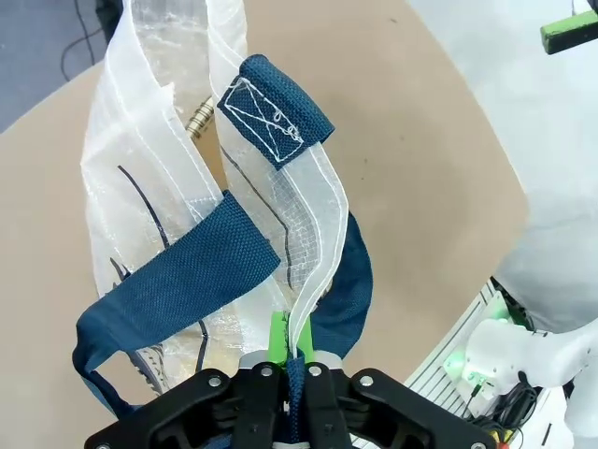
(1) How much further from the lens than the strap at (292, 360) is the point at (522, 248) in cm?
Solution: 117 cm
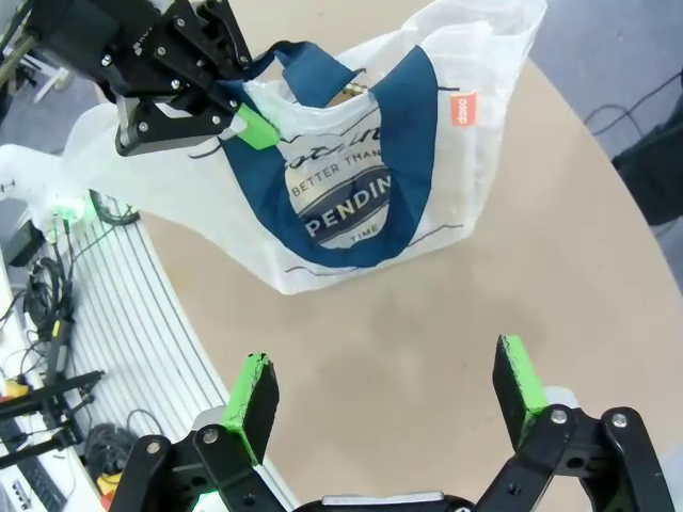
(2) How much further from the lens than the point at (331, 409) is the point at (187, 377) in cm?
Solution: 21 cm
